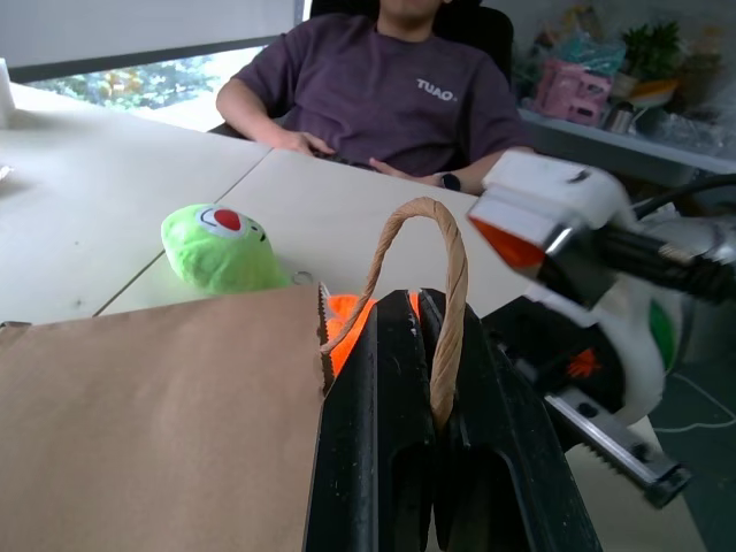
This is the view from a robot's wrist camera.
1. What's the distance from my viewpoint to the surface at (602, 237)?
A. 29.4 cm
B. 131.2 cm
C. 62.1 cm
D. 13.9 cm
D. 13.9 cm
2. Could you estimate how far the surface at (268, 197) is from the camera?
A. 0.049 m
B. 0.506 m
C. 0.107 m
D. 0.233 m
B. 0.506 m
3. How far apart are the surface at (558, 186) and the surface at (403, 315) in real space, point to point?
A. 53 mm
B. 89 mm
B. 89 mm
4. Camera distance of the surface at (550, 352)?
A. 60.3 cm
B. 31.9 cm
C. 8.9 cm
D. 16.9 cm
D. 16.9 cm
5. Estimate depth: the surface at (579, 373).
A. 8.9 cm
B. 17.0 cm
B. 17.0 cm
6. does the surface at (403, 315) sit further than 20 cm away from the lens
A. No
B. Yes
A. No
